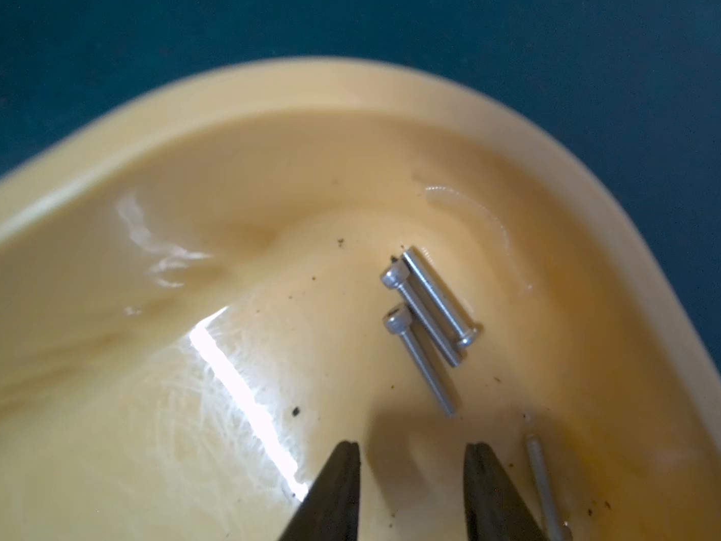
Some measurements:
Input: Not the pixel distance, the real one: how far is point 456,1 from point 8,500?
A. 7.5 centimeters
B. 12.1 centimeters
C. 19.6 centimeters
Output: C. 19.6 centimeters
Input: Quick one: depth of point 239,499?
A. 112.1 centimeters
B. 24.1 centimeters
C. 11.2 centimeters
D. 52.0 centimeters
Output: C. 11.2 centimeters
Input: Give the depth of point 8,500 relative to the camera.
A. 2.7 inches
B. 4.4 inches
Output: B. 4.4 inches
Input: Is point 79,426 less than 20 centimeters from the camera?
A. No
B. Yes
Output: B. Yes
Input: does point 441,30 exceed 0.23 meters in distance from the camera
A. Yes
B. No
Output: B. No
